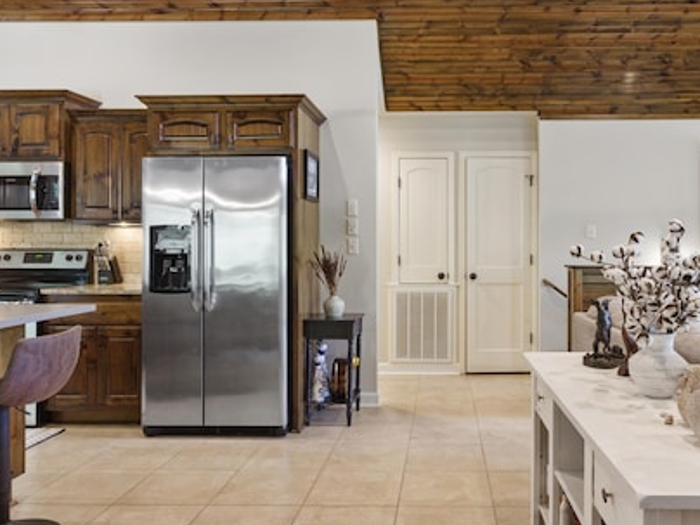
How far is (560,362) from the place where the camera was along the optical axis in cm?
261

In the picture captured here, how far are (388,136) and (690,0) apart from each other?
2.86 metres

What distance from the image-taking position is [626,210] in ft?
19.6

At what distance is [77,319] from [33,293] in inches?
12.7

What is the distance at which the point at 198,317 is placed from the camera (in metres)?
4.48

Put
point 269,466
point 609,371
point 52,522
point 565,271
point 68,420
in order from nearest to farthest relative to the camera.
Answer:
point 609,371 < point 52,522 < point 269,466 < point 68,420 < point 565,271

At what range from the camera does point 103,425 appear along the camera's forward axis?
4917 millimetres

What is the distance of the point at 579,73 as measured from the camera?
18.1 feet

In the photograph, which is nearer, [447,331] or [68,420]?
[68,420]

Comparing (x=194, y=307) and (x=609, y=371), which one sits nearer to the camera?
(x=609, y=371)

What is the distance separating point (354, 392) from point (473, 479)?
151 centimetres

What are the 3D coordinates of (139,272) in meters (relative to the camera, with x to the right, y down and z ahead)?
(-1.61, 0.07, 5.42)

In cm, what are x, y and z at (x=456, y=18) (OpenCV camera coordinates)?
(81, -186, 500)

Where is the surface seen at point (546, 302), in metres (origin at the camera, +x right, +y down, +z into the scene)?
(1.80, 0.36, 6.08)

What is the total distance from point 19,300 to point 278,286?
70.1 inches

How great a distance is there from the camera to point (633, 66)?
5362 millimetres

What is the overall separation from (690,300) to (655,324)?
13cm

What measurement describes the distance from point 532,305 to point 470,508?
340 cm

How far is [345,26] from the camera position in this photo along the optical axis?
513cm

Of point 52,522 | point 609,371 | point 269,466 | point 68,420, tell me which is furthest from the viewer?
point 68,420

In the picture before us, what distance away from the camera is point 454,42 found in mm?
5269

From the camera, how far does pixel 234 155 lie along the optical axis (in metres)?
4.46

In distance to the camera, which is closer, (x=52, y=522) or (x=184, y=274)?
(x=52, y=522)
